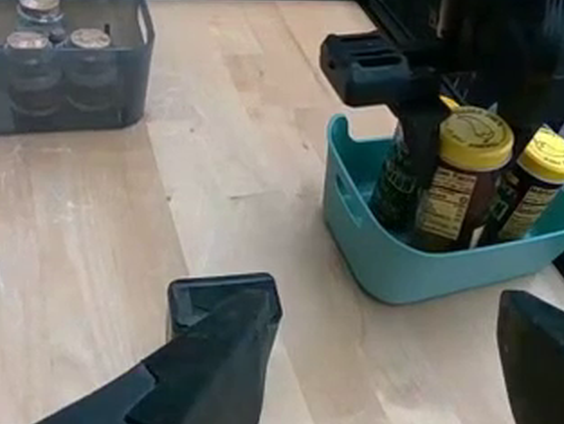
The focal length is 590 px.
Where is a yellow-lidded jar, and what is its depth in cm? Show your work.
Pixel: (474, 132)
Opposite edges: (435, 174), (492, 190)
Apparent size = √((492 − 435)² + (190 − 174)²) = 59 px
True size ≈ 3.9 cm
Depth = focal length × true size / apparent size = 590 × 3.9 / 59 = 39.0 cm
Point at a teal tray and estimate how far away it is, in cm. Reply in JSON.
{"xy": [406, 276], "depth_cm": 39.3}
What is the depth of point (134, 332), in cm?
36.9
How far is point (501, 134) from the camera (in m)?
0.36
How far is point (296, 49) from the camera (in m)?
0.64
